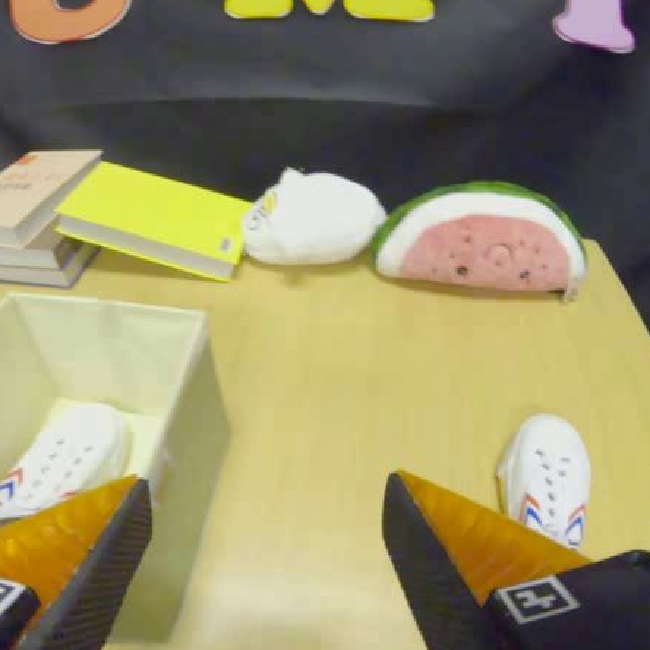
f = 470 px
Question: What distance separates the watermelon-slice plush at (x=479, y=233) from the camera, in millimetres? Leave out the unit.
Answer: 560

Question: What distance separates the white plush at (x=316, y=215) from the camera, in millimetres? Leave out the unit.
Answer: 610

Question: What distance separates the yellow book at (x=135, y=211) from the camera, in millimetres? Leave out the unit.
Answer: 639

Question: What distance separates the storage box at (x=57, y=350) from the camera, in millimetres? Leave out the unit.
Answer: 415

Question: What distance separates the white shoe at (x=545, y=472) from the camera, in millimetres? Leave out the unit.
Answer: 321

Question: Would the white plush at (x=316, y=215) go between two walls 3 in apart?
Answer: No

